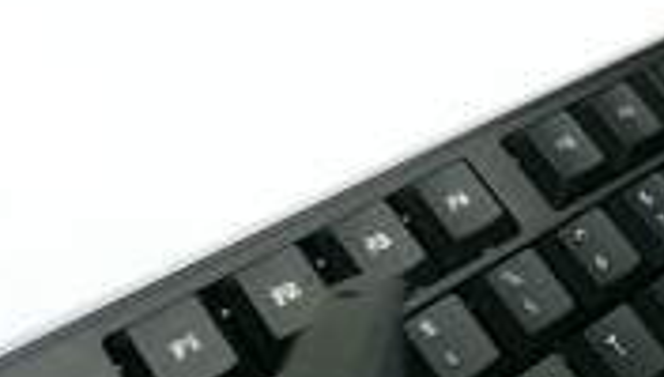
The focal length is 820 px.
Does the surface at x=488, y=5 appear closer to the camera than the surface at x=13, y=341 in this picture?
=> no
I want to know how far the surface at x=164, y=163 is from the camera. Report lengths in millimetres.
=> 180
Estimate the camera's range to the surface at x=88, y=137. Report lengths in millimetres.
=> 181
